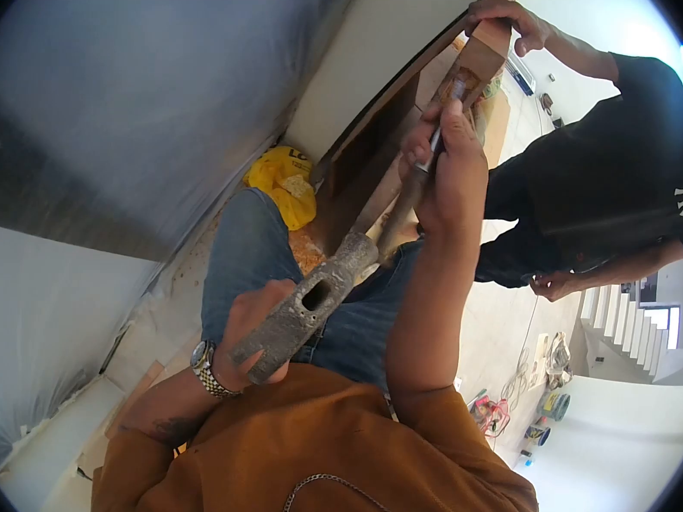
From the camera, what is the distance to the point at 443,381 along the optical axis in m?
0.301

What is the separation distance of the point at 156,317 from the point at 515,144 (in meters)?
2.833

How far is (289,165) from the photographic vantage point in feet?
3.383

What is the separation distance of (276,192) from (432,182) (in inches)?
34.28

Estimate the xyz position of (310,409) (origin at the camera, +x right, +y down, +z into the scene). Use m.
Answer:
(-0.033, 0.173, 0.261)

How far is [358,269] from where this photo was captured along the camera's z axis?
161 mm

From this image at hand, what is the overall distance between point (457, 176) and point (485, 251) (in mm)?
671

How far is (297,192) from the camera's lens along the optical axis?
101.4 cm

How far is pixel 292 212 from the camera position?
1024 millimetres

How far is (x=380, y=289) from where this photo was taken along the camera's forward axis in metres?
0.542

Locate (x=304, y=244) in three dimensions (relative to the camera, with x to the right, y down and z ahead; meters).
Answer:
(-0.151, -0.045, 1.062)

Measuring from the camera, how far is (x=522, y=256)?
2.066 ft

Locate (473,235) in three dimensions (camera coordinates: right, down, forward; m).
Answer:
(0.121, -0.019, 0.219)

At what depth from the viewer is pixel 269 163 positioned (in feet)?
3.174

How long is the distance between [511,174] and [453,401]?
2.140 ft

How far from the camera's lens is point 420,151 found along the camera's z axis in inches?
8.27
